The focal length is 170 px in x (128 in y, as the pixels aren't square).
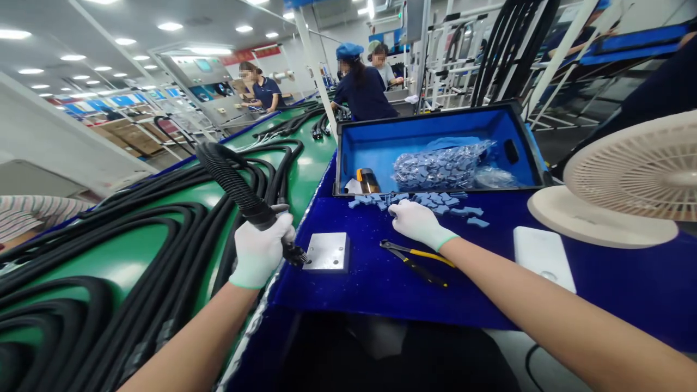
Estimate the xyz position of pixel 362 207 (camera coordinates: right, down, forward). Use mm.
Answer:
(28, 47, 538)

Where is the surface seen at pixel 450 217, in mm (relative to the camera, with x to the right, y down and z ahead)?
(259, 78, 458)

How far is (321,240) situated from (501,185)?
626 millimetres

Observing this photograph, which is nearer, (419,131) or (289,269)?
(289,269)

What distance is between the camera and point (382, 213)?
1.659ft

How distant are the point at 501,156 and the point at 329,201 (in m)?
0.69

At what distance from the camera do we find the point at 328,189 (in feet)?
2.27

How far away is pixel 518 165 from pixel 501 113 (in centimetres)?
26.6

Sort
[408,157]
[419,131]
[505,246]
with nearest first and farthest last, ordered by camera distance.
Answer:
[505,246], [408,157], [419,131]

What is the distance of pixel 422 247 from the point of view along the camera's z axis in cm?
38.8

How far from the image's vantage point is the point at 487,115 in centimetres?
64.7

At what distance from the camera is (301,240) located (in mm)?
479

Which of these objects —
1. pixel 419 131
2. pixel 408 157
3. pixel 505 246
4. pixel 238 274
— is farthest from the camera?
pixel 419 131

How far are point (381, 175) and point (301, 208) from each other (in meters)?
0.39

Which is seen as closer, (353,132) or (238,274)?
(238,274)

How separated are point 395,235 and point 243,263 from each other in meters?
0.33

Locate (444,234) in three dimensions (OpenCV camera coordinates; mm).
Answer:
(183, 105, 346)

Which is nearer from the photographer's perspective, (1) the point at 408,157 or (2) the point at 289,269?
(2) the point at 289,269

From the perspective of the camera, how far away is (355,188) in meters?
0.73

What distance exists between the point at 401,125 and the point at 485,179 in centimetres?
42.1

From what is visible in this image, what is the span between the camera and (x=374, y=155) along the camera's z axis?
771 mm

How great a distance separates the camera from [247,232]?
278mm

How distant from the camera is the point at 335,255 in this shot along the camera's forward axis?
1.225 ft
